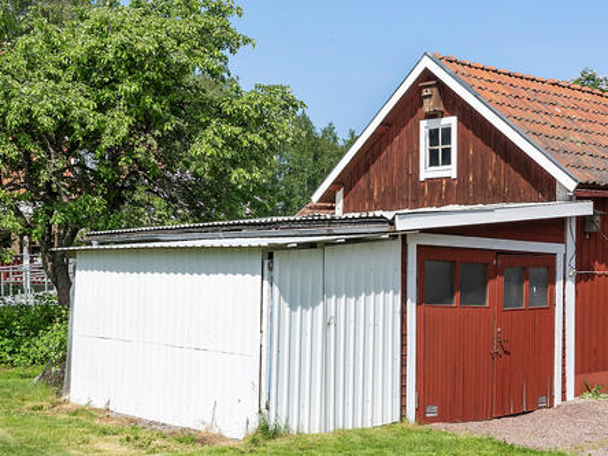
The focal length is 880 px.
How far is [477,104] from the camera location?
1589cm

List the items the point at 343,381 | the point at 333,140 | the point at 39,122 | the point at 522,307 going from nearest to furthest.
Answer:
the point at 343,381
the point at 522,307
the point at 39,122
the point at 333,140

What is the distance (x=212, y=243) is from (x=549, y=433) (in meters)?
4.88

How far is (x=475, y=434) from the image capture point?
1077cm

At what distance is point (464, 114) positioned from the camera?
1652 centimetres

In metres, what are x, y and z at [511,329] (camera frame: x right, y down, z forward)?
(2.99, 1.47, 12.74)

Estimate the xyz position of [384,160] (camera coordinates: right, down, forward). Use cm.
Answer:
(166, -140, 1841)

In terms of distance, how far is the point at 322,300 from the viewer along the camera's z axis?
10561 mm

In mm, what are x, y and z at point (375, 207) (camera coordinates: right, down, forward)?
(1510, -431, 18649)

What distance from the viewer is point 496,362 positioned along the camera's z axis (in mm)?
12454

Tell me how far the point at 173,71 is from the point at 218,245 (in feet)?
26.6

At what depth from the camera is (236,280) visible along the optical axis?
10.6 meters

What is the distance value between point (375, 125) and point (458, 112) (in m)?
2.25

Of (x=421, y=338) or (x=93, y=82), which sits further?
(x=93, y=82)

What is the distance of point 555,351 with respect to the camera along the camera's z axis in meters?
13.7

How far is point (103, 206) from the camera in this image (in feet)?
56.9

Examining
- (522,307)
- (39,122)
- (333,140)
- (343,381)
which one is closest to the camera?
(343,381)

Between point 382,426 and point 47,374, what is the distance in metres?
6.97

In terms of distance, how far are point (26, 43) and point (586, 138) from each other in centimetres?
1097

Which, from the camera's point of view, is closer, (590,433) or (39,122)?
(590,433)

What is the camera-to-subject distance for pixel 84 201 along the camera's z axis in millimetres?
17222

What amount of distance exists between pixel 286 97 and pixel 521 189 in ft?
20.7

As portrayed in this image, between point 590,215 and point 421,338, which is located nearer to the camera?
point 421,338
